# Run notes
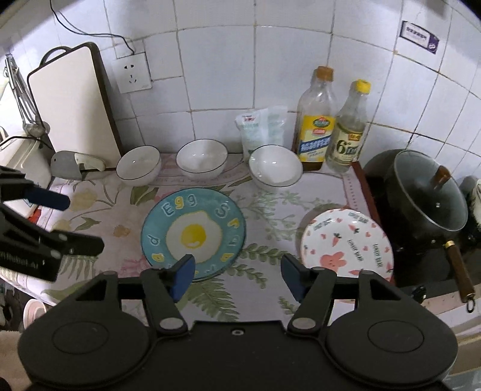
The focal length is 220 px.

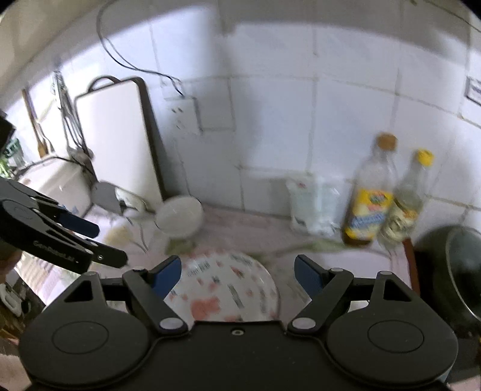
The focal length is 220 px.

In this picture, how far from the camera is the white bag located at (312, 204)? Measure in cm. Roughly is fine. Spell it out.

Forty-five centimetres.

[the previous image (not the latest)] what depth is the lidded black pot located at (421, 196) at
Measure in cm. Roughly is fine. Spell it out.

Forty-six centimetres.

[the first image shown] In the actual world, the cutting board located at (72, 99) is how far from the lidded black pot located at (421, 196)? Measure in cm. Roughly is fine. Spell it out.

Ninety-five centimetres.

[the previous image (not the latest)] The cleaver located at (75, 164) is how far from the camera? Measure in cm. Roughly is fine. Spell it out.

Fifty-two centimetres.

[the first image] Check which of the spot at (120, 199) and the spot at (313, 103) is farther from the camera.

The spot at (120, 199).

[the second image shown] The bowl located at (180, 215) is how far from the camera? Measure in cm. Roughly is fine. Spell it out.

Fifty-four centimetres.

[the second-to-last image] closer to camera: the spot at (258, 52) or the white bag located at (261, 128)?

The spot at (258, 52).

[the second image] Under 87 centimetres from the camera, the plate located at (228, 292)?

Yep.

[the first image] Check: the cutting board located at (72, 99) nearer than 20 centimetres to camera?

Nope.

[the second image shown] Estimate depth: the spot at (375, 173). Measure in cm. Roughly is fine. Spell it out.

Thirty-five centimetres.

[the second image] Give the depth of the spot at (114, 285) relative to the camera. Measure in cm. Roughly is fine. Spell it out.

Eight centimetres.

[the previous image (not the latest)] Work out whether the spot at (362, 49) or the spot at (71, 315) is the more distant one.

The spot at (362, 49).

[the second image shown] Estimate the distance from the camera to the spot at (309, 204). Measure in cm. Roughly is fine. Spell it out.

Forty-five centimetres.

